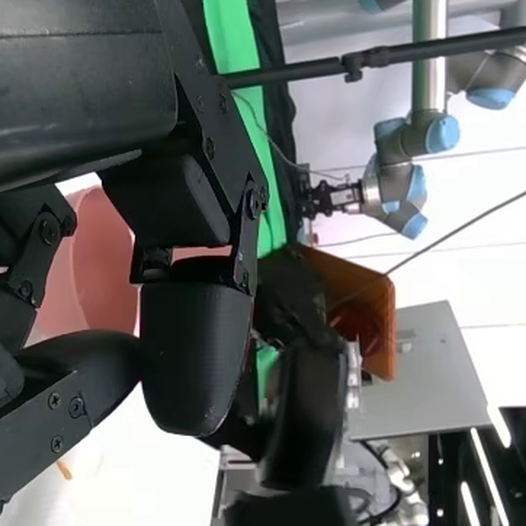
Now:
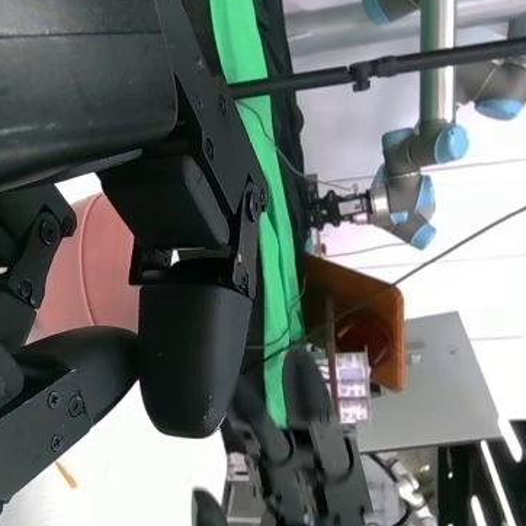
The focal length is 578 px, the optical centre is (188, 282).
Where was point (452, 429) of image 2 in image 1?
[442, 416]
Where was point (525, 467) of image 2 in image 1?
[514, 453]
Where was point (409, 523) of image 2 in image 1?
[399, 509]
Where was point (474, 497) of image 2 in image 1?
[464, 483]
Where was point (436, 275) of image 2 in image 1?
[428, 264]
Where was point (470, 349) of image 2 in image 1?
[460, 337]
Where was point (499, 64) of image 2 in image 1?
[490, 54]
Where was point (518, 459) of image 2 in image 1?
[506, 446]
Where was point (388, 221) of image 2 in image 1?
[380, 211]
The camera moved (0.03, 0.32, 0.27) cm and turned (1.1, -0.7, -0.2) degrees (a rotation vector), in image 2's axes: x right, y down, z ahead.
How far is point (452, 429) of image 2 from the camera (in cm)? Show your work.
In image 1: (442, 416)
Lens distortion: small
With the camera's turn undone = (442, 416) rotated by (-1.1, 0.7, 0.2) degrees = (451, 429)
Shift in x = 451 - 452 = -1 px, too small to triangulate
Estimated depth: about 142.1 cm
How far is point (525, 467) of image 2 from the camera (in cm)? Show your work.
In image 1: (514, 453)
Lens distortion: small
With the camera's turn undone = (514, 453) rotated by (-1.1, 0.7, 0.2) degrees = (525, 468)
Shift in y = 468 - 467 = 1 px, too small to triangulate
Estimated depth: about 402.3 cm
